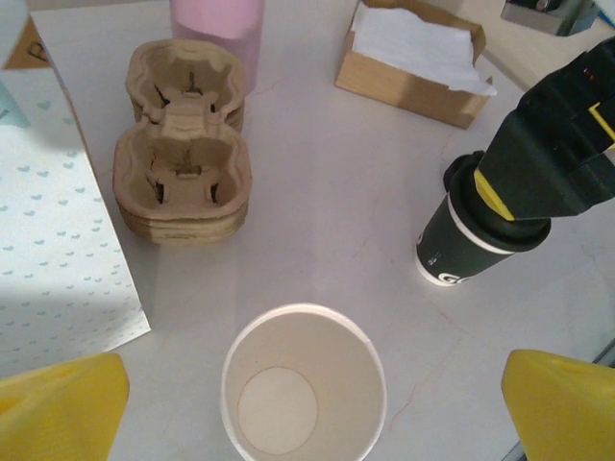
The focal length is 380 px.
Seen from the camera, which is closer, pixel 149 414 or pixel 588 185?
pixel 588 185

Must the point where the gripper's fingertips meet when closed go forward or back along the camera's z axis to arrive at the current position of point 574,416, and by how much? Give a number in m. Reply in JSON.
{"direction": "back", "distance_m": 0.024}

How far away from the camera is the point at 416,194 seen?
45.9 cm

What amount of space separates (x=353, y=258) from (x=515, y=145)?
0.22 metres

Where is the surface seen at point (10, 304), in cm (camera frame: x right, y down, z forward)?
(-14.6, 3.7, 18.4)

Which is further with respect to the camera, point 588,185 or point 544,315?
point 544,315

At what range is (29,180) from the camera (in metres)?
0.13

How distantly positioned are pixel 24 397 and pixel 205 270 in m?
0.28

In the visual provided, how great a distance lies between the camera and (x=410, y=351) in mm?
350

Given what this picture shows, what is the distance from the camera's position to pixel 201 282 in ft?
1.12

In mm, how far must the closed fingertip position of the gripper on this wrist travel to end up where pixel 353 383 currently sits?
155

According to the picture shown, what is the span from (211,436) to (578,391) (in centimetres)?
27.2

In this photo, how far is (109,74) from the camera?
45.3 cm

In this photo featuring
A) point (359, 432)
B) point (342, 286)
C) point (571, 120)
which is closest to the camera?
point (571, 120)

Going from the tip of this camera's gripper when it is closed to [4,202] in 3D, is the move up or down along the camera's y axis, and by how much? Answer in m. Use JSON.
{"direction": "up", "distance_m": 0.045}

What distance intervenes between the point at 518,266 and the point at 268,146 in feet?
1.06

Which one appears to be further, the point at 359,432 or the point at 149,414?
the point at 149,414

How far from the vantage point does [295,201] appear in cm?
41.3

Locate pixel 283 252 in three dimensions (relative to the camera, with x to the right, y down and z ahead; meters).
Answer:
(-0.024, 0.022, 0.377)

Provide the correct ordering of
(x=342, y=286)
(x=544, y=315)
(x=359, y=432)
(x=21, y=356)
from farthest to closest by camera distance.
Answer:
(x=544, y=315), (x=342, y=286), (x=21, y=356), (x=359, y=432)

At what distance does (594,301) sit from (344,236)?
30.3cm

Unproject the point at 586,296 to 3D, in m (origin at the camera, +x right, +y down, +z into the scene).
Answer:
(0.323, 0.077, 0.433)

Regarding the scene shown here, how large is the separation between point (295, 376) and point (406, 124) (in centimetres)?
38.1

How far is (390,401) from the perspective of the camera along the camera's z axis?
0.32m

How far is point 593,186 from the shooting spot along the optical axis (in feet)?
0.57

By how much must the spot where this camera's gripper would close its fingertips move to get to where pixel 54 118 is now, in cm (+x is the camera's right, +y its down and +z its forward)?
(-8.3, -7.1, 2.7)

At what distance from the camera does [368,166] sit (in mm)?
467
